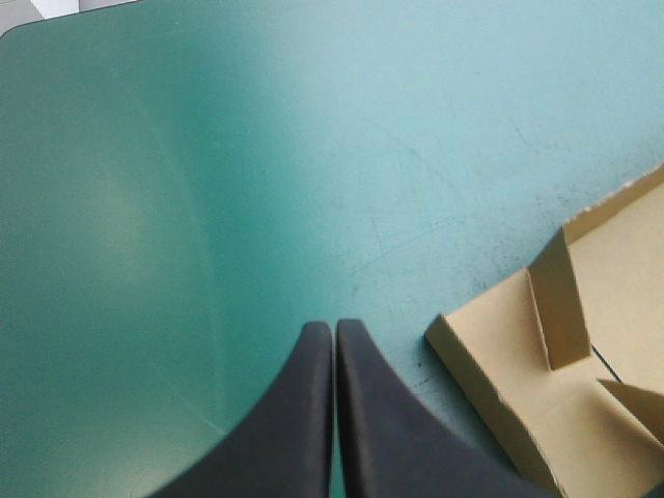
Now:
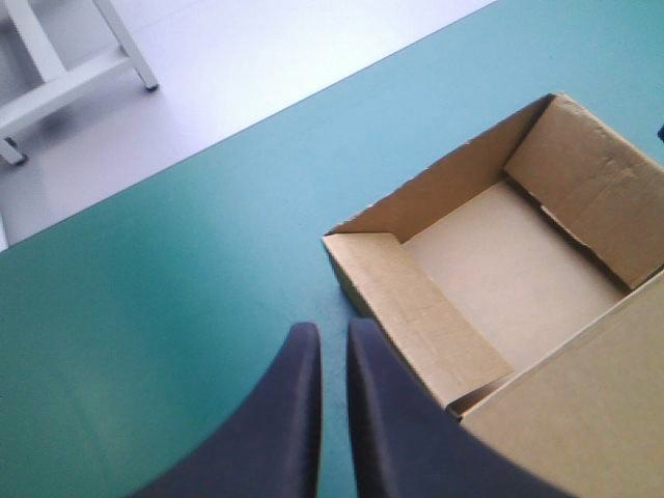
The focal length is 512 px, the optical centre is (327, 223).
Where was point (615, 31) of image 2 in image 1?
out of view
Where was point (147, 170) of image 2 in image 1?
out of view
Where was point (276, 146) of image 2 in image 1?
out of view
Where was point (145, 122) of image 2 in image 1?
out of view
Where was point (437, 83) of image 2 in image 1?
out of view
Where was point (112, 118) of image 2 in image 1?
out of view
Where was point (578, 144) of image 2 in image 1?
out of view
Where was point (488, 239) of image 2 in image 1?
out of view
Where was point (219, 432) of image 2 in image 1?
on the gripper
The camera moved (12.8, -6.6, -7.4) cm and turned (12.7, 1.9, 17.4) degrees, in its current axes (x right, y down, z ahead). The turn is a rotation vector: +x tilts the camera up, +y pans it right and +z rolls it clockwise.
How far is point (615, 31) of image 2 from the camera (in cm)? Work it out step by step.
Same point in image 1: out of view, so can't triangulate
Estimated depth ≈ 62.8 cm
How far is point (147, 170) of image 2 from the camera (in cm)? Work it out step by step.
Same point in image 1: out of view, so can't triangulate
Estimated depth ≈ 146.0 cm
